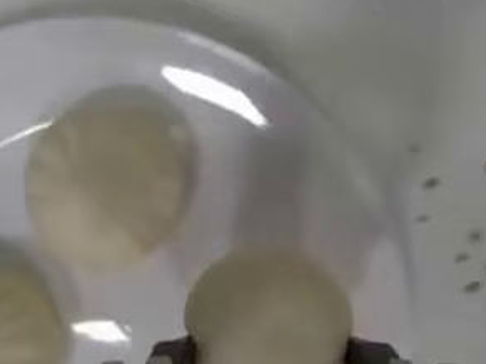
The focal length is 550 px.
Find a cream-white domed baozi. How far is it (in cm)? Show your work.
Location: (107, 177)
Edges: (108, 89), (108, 267)
Apparent span = 267 - 89 = 178 px
Actual span ≈ 10.5 cm
Depth = focal length · actual span / apparent span = 550 · 10.5 / 178 = 32.4 cm
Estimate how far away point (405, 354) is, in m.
0.35
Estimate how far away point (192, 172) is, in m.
0.33
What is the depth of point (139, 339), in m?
0.33
